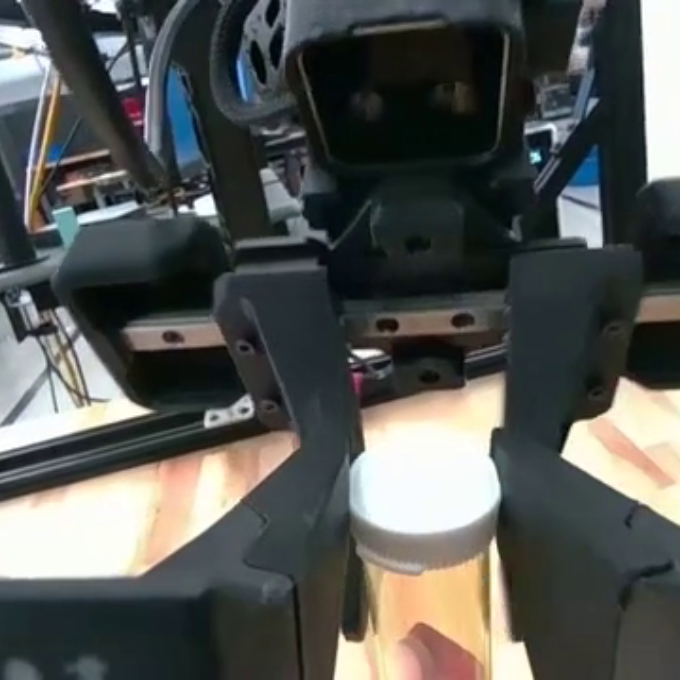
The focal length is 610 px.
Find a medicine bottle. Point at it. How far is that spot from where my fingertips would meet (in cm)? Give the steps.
Where the fingertips would meet: at (423, 452), depth ~ 11.0 cm
Medicine bottle: at (425, 484), depth ~ 9.6 cm
Forward = object depth - fingertip depth = 9.6 - 11.0 = -1.4 cm
Right of the fingertips ~ -0.1 cm
Down from the fingertips ~ 0.3 cm
Total distance = sqrt(forward**2 + right**2 + down**2) = sqrt((-1.4)**2 + (-0.1)**2 + 0.3**2) = 1.4 cm
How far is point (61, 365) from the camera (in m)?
1.076
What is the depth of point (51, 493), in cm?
57.2
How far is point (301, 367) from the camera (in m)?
0.139
